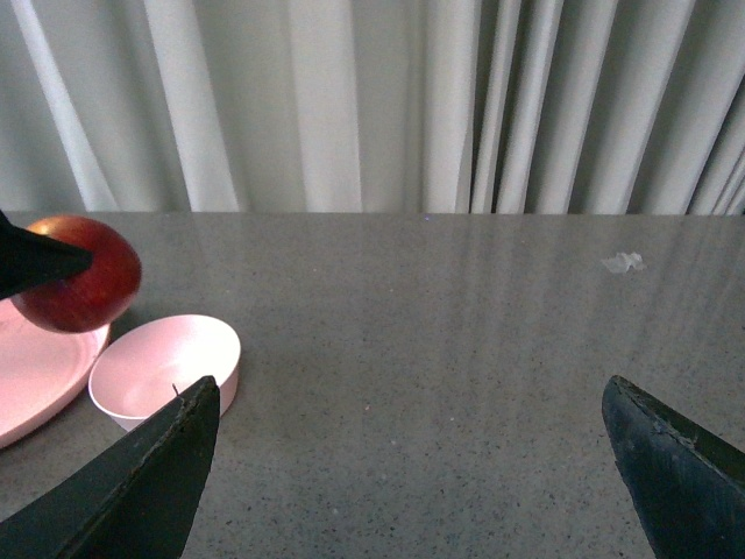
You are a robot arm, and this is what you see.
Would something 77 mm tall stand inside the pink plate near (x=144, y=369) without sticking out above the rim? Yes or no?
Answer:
no
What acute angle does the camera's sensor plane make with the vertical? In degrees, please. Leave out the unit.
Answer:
33
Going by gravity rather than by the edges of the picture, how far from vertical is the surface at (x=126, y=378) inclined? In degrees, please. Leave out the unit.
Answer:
31
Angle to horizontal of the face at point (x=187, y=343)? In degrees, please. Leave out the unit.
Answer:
57
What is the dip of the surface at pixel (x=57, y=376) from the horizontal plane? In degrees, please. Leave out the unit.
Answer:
2
